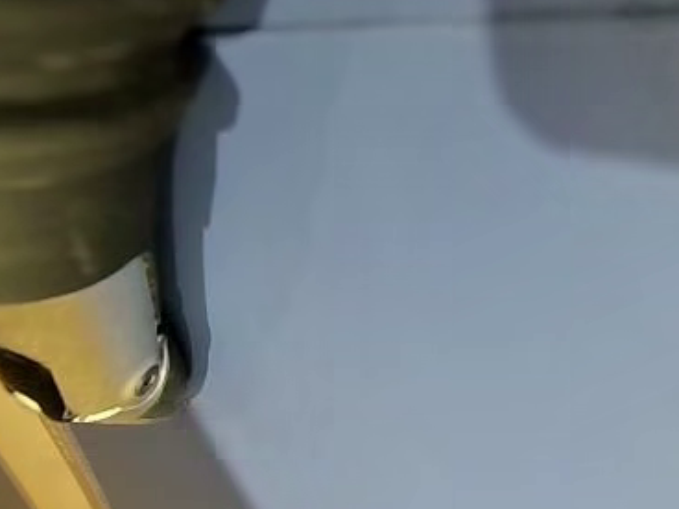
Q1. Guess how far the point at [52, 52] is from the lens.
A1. Approx. 67 mm

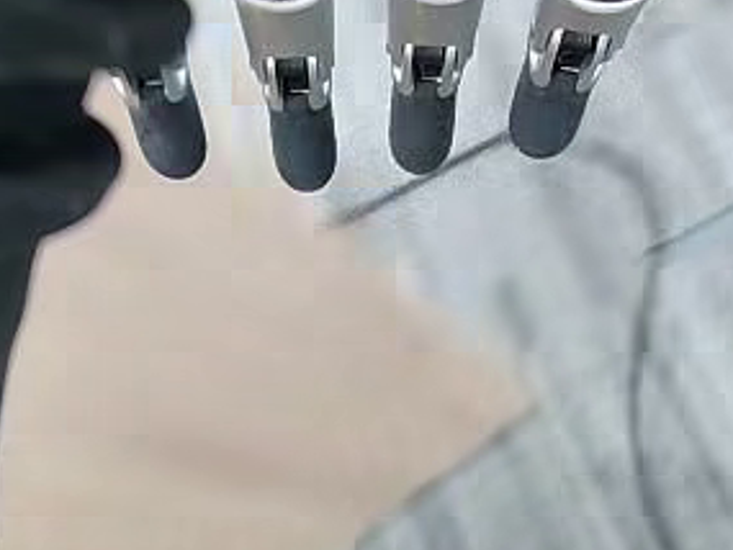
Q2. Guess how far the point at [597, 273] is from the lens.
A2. Approx. 702 mm

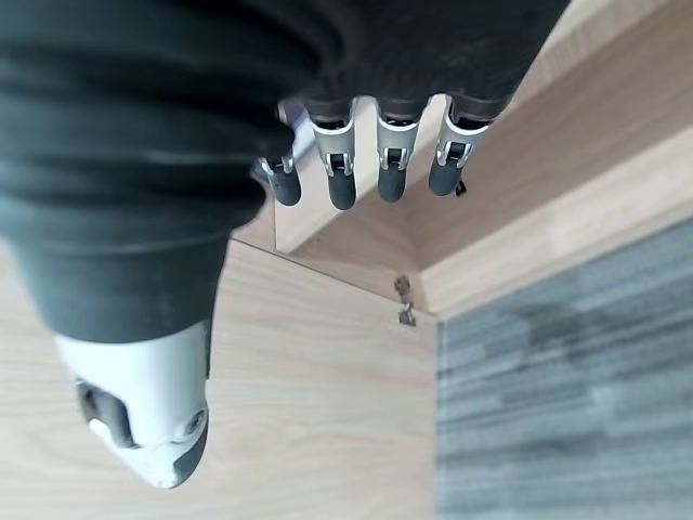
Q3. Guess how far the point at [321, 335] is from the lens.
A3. Approx. 483 mm

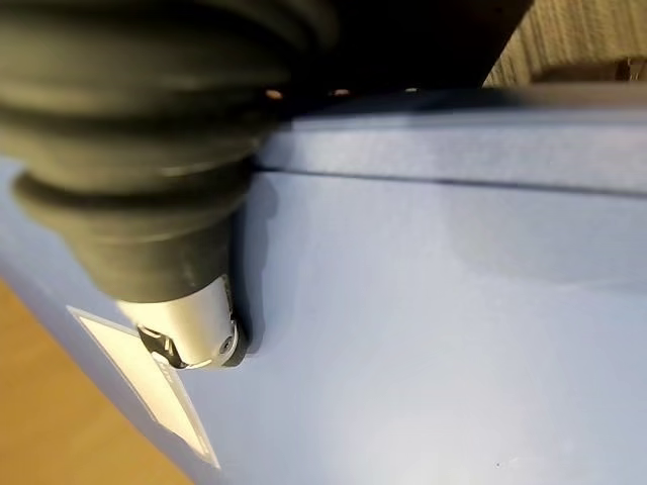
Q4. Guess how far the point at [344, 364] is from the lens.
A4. Approx. 113 mm

